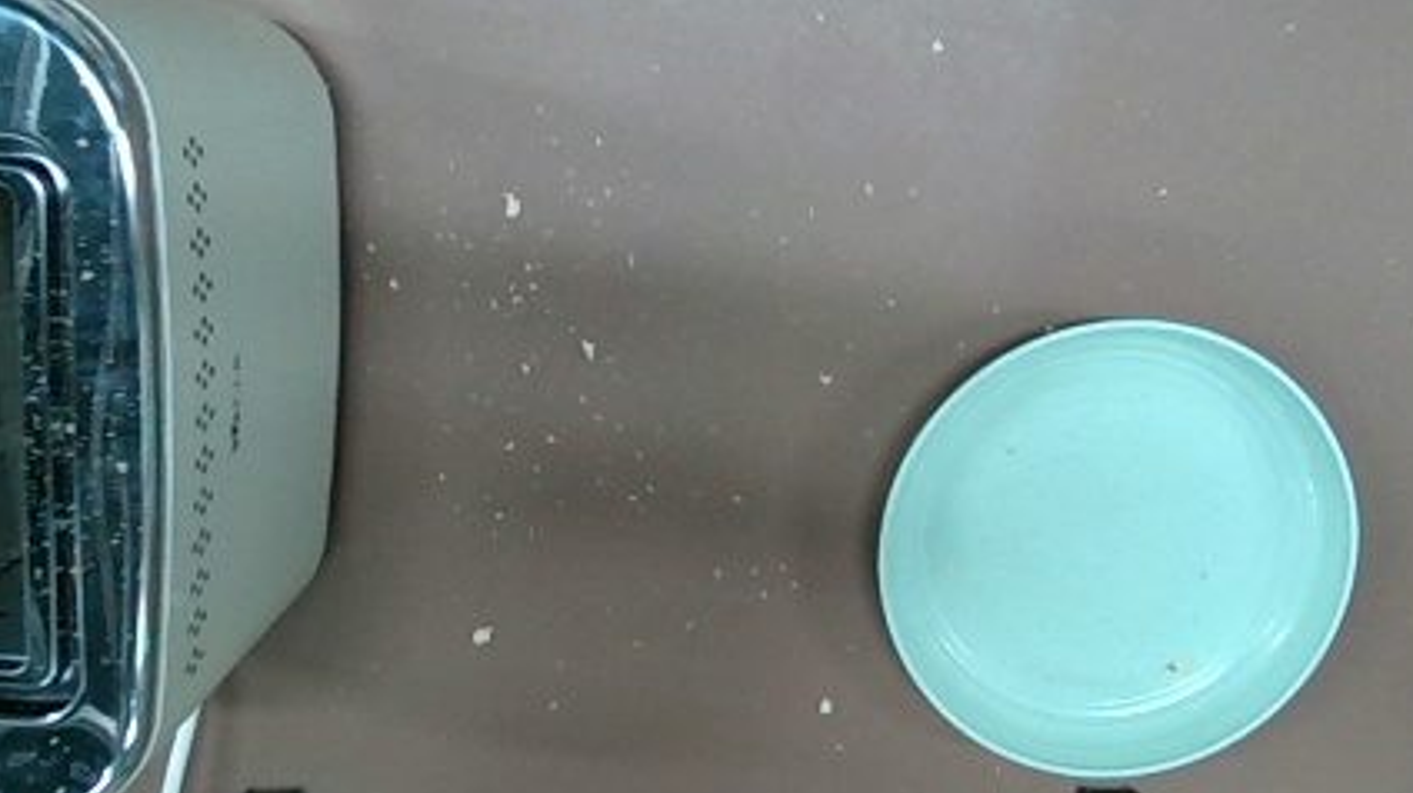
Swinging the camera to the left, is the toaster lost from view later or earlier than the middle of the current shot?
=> later
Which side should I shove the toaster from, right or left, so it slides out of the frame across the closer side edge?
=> right
